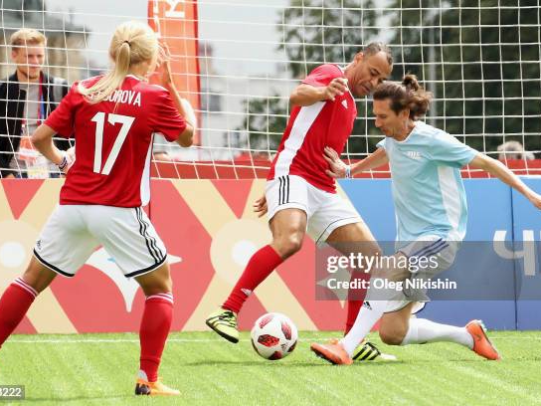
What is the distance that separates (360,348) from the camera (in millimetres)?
16596

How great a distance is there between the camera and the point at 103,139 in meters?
12.9

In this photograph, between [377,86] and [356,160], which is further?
[356,160]

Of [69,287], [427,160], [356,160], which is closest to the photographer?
[427,160]

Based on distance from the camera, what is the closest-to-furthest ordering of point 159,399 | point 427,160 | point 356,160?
point 159,399 < point 427,160 < point 356,160

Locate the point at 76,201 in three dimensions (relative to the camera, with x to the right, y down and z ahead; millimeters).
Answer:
(-988, -8, 12949)

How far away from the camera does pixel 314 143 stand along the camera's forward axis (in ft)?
55.3

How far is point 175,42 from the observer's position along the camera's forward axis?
25.6m

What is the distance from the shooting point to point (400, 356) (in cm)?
1711

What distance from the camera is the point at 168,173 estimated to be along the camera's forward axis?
23.7 metres

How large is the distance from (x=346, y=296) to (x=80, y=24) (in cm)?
396

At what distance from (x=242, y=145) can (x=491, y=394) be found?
14855 mm

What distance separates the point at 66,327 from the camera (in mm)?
20353

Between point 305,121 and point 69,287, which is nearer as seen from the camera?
point 305,121

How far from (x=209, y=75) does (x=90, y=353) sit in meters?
6.65

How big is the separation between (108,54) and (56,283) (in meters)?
7.40

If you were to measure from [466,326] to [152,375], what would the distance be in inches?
169

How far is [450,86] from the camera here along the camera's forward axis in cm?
3120

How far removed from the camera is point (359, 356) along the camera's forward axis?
16627 mm

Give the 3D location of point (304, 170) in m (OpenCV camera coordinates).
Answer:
(0.23, -0.21, 16.84)

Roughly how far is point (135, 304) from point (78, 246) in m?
7.45

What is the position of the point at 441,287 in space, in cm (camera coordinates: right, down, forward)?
(143, 71, 2143)

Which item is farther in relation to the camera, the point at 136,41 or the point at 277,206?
the point at 277,206
